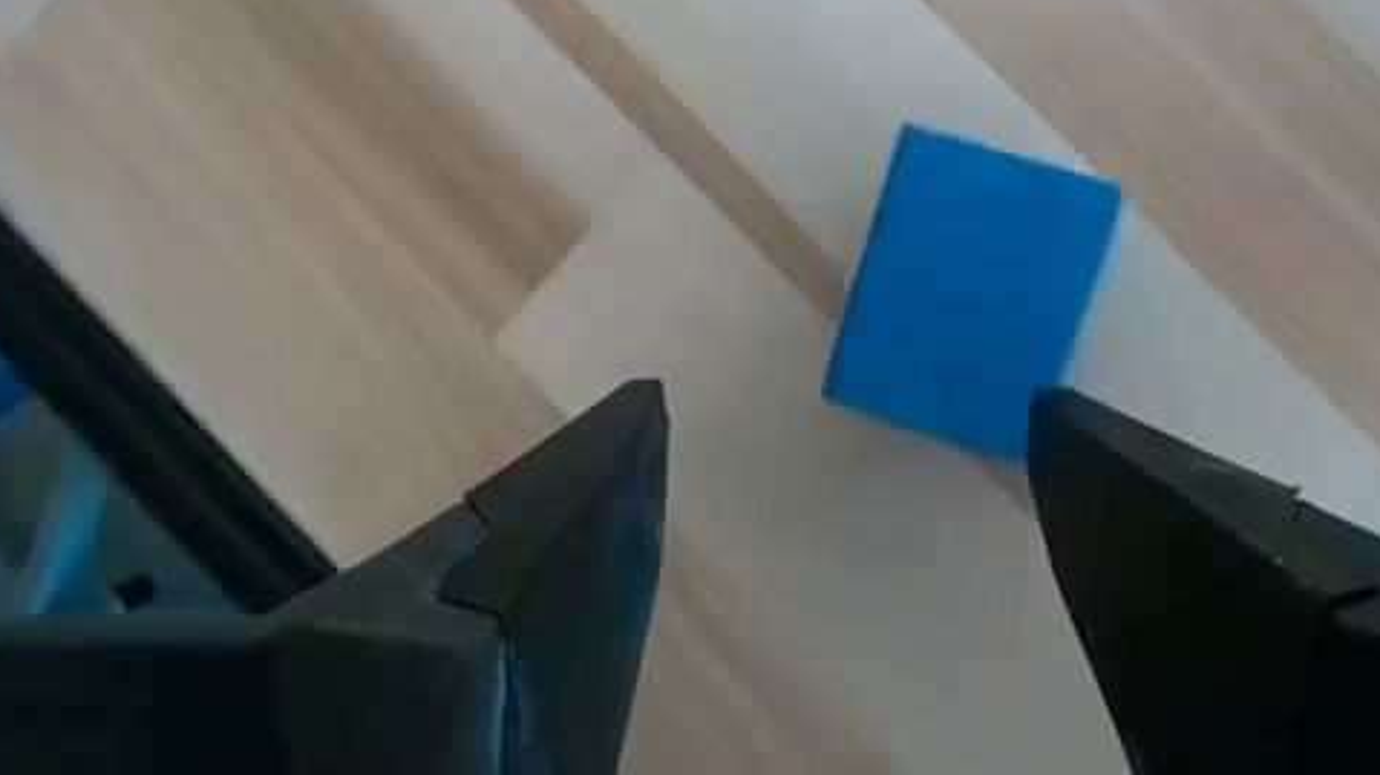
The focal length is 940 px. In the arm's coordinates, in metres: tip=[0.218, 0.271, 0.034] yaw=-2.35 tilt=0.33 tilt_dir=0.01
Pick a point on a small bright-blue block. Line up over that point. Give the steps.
Small bright-blue block: at (992, 223)
Where the gripper would land: (872, 383)
Error right in the image ≈ 0.015 m
Error up in the image ≈ 0.020 m
Image right, in the arm's axes = (cos(yaw), sin(yaw)) = (cos(-2.35), sin(-2.35)) = (-0.703, -0.711)
Image up, in the arm's axes = (-sin(yaw), cos(yaw)) = (0.711, -0.703)
Move = error right × image right + error up × image up = 0.015 × (-0.703, -0.711) + 0.020 × (0.711, -0.703) = (0.004, -0.025) m
Goal = tip + move = (0.218, 0.271) + (0.004, -0.025) = (0.222, 0.246) m
Distance to move = √(0.004² + (-0.025)²) = 0.025 m
Lined up to begin with (within 0.02 m)? 0.025 ≥ 0.02, so no
